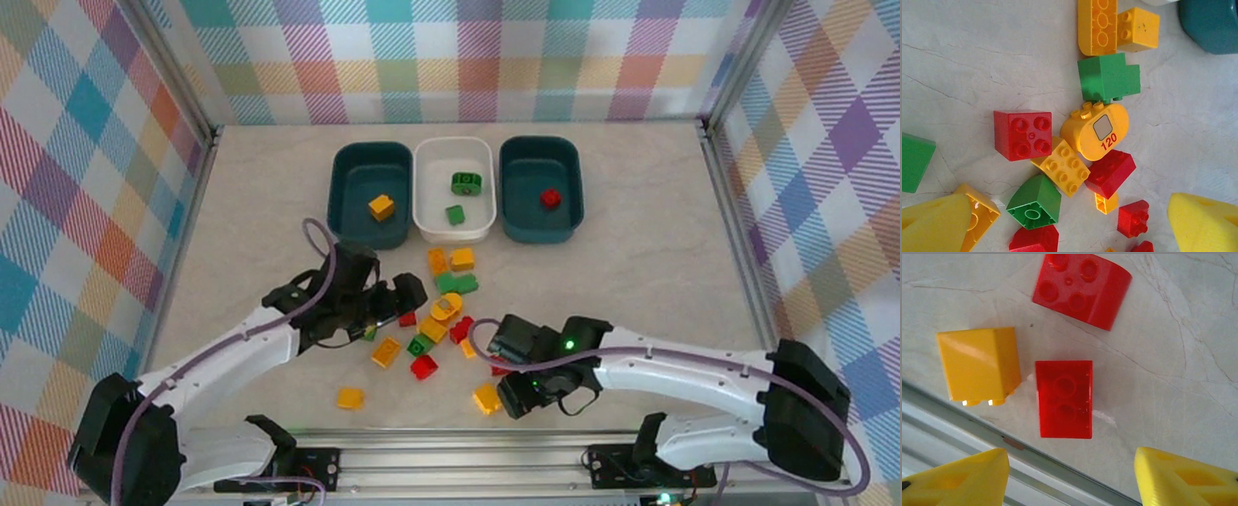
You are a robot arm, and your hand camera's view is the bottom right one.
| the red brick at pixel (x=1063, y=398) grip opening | 31mm. |
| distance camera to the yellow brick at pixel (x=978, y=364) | 108mm. |
